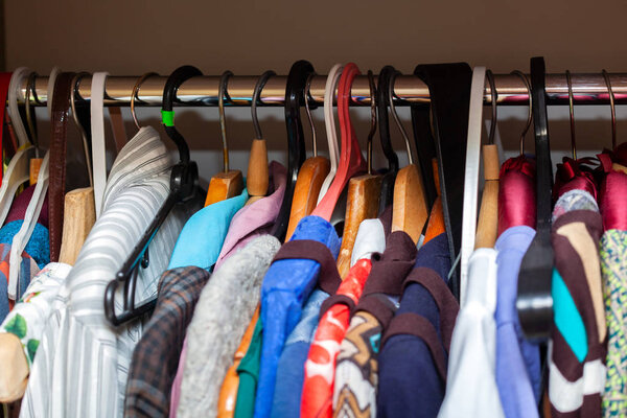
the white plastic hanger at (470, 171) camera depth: 28.6 in
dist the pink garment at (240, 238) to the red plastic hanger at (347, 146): 4.8 in
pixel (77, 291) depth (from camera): 27.6 in
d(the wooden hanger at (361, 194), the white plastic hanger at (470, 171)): 3.8 in
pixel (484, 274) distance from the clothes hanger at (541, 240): 1.9 in
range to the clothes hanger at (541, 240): 26.4 in
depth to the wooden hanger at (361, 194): 30.6 in
